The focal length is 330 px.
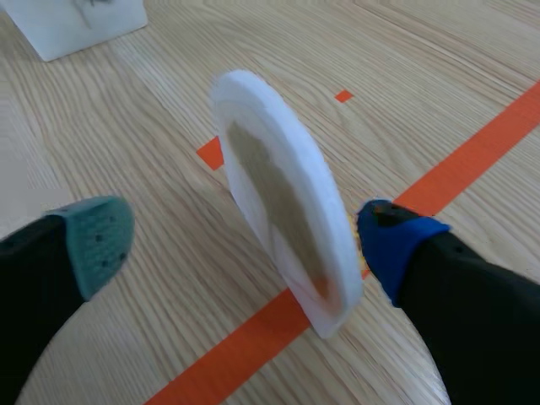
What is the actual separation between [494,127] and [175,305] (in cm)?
20.5

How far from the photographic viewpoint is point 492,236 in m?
0.16

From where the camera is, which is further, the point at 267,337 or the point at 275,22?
the point at 275,22

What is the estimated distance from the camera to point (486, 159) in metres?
0.18

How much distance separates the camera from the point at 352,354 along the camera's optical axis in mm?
140

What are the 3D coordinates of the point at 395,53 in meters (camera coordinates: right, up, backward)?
(0.085, 0.105, -0.234)

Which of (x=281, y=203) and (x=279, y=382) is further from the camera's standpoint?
(x=279, y=382)

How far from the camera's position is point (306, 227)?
0.09m

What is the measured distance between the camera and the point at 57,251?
0.08 meters

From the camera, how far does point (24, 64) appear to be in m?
0.26

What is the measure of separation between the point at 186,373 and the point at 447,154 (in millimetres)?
176

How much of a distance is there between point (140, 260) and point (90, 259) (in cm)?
7.8

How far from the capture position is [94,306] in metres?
0.16

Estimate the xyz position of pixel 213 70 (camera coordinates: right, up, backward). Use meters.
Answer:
(-0.045, 0.095, -0.239)

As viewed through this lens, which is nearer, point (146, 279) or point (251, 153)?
point (251, 153)

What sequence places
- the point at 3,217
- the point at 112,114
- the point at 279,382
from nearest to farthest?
the point at 279,382, the point at 3,217, the point at 112,114

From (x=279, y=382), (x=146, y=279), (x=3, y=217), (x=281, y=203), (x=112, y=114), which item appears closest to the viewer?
(x=281, y=203)

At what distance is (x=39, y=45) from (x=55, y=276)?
0.806 feet

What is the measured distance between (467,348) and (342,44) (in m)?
0.23

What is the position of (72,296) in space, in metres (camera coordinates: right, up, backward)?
(-0.056, -0.026, -0.090)

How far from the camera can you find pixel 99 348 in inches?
5.89

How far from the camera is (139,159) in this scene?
0.668 ft

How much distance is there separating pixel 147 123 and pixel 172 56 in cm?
6.8
